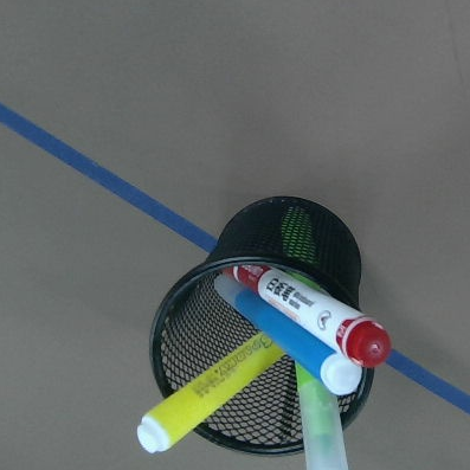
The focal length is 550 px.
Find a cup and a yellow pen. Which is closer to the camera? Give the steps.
Cup: at (200, 304), depth ≈ 27.6 cm
Yellow pen: at (212, 387), depth ≈ 22.3 cm
Comparison: 22.3 < 27.6
Answer: yellow pen
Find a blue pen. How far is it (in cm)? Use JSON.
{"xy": [282, 336], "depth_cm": 21.9}
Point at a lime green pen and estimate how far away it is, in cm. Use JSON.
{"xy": [320, 433], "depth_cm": 20.5}
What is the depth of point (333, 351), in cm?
18.8
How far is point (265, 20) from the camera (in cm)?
27.5
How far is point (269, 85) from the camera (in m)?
0.283
